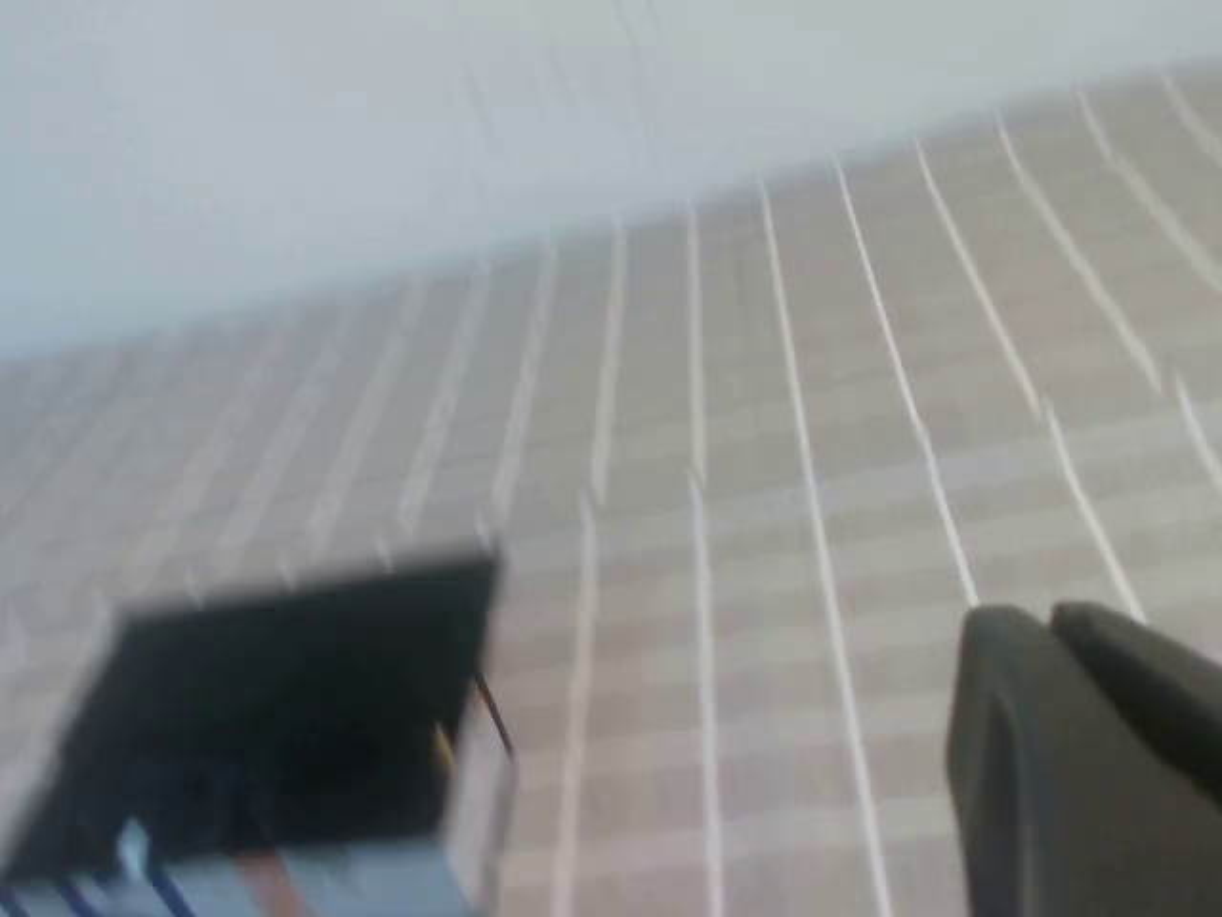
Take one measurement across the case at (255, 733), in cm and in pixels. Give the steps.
Real span ≈ 16.8 cm
Edges: (63, 733), (506, 733)
Span in the image = 506 − 63 = 443 px
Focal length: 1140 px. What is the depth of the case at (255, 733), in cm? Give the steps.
Depth = focal length × real span ÷ span in the image = 1140 × 16.8 ÷ 443 = 43.2 cm
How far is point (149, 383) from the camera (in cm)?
82.8
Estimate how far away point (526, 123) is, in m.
0.81
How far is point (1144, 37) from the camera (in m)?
0.77
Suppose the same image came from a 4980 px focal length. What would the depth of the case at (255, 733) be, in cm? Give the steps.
Depth = focal length × real span ÷ span in the image = 4980 × 16.8 ÷ 443 = 188.9 cm
